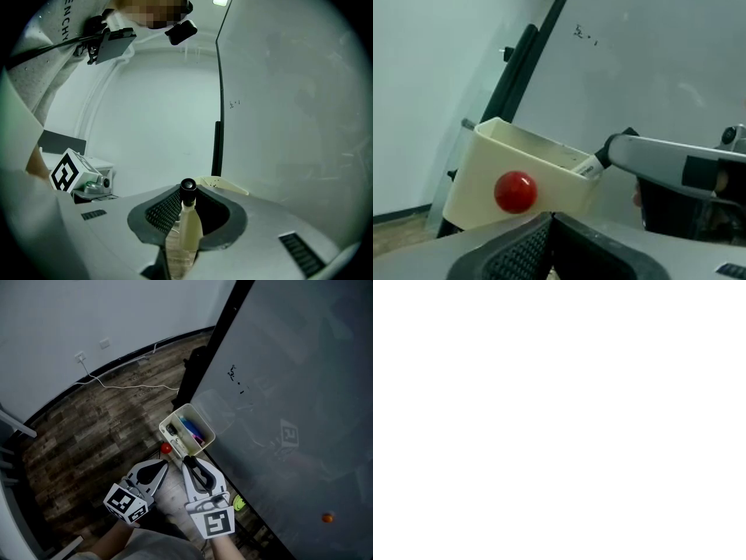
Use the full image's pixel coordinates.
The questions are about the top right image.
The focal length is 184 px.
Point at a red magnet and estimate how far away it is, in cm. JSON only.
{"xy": [515, 192], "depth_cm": 12.2}
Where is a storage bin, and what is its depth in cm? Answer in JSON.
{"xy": [480, 175], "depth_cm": 14.2}
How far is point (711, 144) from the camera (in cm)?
25.9
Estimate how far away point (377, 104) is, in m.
0.93
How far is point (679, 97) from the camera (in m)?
0.28
